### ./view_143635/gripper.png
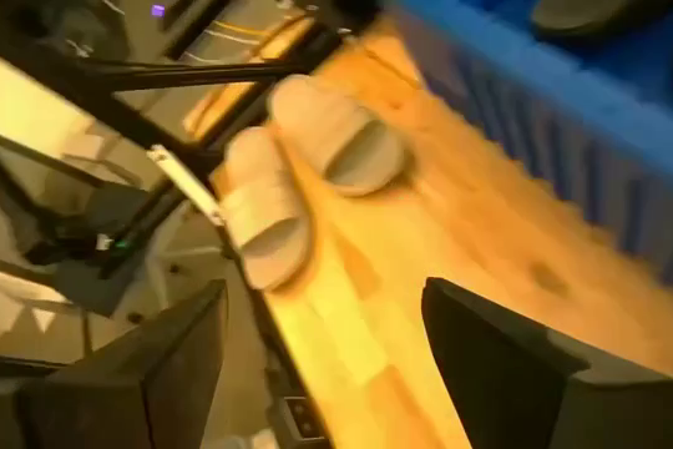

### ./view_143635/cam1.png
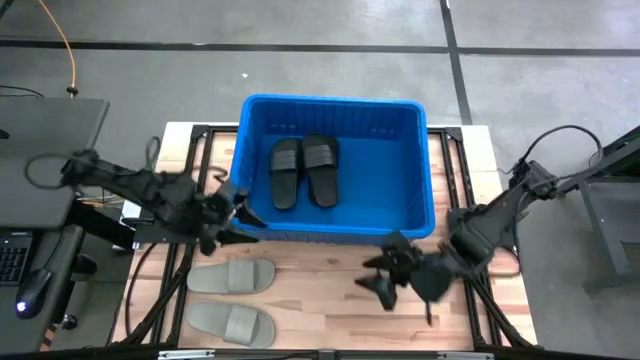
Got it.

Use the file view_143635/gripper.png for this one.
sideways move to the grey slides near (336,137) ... 4.1cm right
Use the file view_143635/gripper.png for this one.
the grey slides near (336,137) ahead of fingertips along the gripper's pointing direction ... 38.6cm
